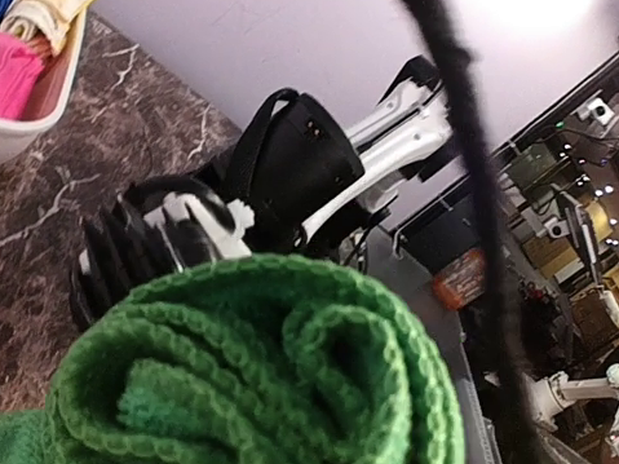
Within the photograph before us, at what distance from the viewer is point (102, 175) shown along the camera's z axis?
1.517 ft

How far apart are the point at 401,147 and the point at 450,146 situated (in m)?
0.068

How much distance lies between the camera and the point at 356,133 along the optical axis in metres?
0.341

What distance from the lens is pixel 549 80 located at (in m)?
0.726

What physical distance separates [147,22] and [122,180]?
449mm

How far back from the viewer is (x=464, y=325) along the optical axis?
40.91 inches

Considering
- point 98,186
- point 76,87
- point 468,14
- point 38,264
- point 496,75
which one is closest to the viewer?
point 38,264

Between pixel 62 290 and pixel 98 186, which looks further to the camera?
pixel 98 186

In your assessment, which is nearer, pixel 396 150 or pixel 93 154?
pixel 396 150

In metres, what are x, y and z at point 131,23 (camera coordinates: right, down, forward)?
(-0.350, -0.403, 0.753)

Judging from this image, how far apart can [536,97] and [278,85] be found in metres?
0.509

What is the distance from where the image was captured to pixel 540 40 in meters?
0.679

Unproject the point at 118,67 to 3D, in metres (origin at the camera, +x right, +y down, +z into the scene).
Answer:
(-0.297, -0.252, 0.612)

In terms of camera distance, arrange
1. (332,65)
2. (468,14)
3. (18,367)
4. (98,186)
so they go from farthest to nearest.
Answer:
(332,65), (468,14), (98,186), (18,367)

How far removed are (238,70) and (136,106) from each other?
29.2cm

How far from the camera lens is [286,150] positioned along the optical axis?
0.220 metres

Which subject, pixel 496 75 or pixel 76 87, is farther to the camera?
pixel 496 75

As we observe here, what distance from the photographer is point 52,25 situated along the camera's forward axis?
0.398 m

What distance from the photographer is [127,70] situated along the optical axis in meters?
0.630

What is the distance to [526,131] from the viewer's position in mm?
795

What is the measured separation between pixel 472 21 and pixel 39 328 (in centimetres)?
75.8

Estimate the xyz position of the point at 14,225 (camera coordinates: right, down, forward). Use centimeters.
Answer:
(-26.3, -0.5, 33.6)

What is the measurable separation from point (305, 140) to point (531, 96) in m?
0.713
